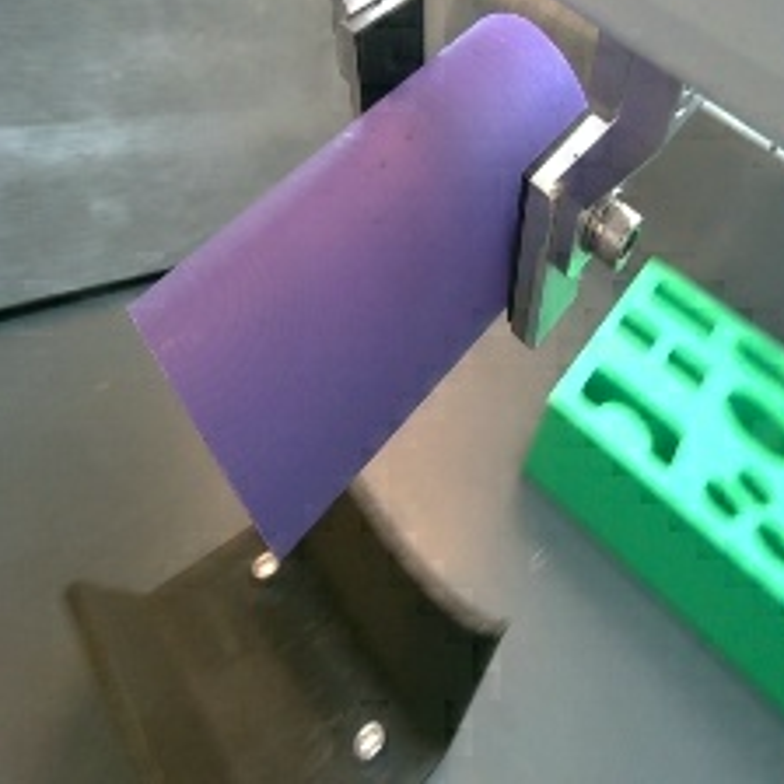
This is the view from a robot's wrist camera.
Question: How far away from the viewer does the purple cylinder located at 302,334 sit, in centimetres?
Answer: 11 centimetres

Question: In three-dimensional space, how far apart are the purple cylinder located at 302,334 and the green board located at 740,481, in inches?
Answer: 13 inches

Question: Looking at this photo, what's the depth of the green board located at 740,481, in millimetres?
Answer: 340 millimetres

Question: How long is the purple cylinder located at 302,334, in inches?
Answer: 3 inches

